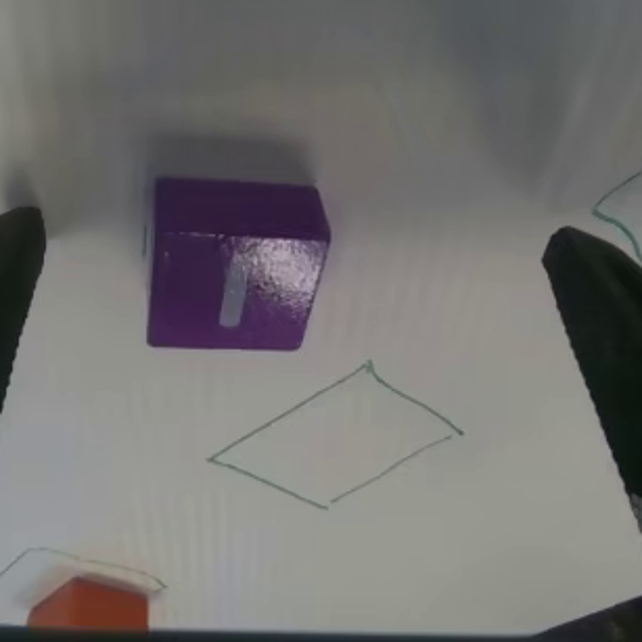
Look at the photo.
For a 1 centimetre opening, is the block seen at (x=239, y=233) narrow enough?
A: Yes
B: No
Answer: B
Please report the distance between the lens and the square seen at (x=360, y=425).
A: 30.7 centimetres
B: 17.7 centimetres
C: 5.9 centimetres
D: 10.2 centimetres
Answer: B
